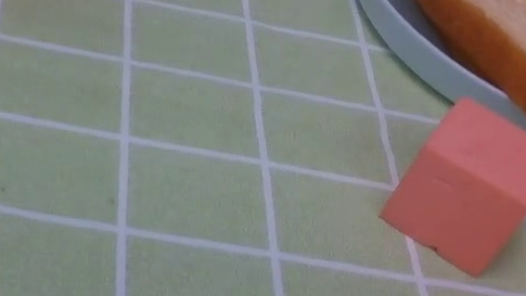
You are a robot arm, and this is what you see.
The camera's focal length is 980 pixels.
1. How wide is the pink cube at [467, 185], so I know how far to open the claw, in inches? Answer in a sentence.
To fit around the pink cube at [467, 185], the fingers should spread 1.4 inches.
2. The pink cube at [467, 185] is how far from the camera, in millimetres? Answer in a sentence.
The pink cube at [467, 185] has a depth from the camera of 290 millimetres.
